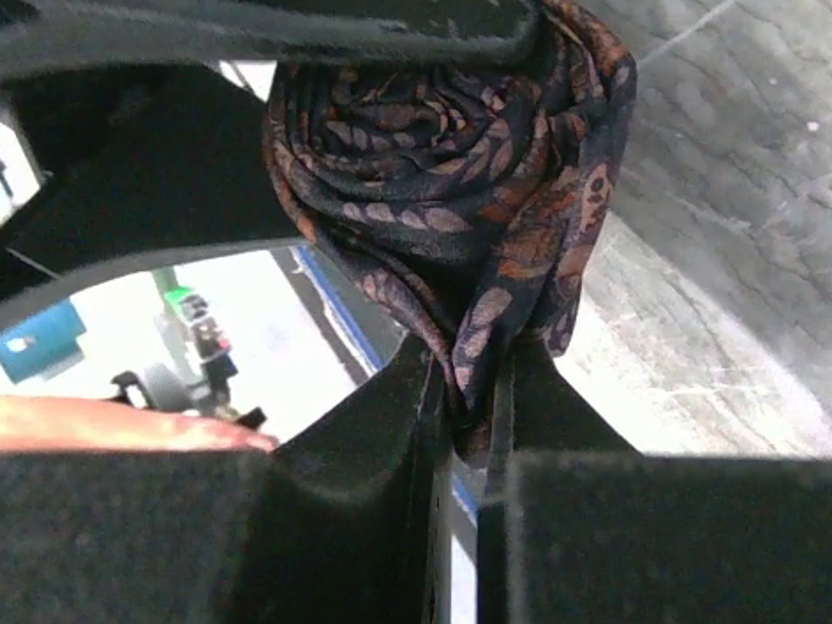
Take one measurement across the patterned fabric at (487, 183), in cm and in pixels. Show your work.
Real size ≈ 5.4 cm
Endpoints: (355, 279), (633, 78)
Size in the image = √((633 − 355)² + (279 − 78)²) = 343 px
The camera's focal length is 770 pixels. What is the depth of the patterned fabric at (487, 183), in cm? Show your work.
Depth = focal length × real size ÷ size in the image = 770 × 5.4 ÷ 343 = 12.1 cm
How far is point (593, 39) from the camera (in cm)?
12.6
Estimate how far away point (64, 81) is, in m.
0.174
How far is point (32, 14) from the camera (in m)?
0.095
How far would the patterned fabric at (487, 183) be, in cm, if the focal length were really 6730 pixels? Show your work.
Depth = focal length × real size ÷ size in the image = 6730 × 5.4 ÷ 343 = 106.0 cm
